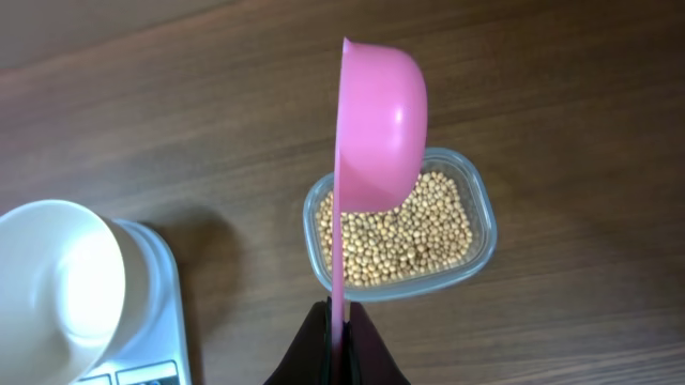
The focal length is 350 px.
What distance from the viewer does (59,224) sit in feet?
1.116

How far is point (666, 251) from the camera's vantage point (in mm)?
331

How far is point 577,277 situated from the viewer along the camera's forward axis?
1.102 ft

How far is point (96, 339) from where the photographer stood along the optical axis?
34.7cm

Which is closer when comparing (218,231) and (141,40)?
(218,231)

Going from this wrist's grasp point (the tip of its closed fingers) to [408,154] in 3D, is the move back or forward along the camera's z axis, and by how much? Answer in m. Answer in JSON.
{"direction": "forward", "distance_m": 0.020}

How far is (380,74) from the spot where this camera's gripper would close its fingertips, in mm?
78

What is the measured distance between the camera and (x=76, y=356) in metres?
0.336

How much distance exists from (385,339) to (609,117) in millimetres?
333

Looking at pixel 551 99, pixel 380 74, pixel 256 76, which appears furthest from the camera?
pixel 256 76

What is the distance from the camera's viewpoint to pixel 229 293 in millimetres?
377

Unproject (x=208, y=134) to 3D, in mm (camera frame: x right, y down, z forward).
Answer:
(-160, -71, 425)

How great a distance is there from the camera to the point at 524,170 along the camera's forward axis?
1.199ft

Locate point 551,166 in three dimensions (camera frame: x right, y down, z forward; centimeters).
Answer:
(22.4, -2.7, 36.3)

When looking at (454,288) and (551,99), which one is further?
(551,99)

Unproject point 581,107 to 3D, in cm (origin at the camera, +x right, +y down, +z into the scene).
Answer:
(26.3, -9.2, 37.2)

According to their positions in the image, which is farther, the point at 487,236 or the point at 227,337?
the point at 227,337

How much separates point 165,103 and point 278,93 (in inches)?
5.92

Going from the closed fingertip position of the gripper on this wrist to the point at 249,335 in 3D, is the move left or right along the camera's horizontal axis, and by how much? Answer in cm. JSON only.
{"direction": "left", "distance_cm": 9.4}

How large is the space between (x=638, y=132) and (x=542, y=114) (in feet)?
0.313

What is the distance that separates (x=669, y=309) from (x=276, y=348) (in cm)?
37.7

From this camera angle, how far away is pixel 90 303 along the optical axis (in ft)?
1.169

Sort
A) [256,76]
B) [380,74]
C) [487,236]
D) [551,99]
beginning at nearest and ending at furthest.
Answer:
[380,74] < [487,236] < [551,99] < [256,76]

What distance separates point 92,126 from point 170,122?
0.366 feet

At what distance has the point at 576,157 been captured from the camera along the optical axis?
1.186ft

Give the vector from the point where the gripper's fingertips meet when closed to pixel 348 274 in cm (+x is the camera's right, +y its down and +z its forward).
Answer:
(0.8, 3.7, 20.9)

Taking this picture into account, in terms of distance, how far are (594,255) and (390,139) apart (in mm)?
336
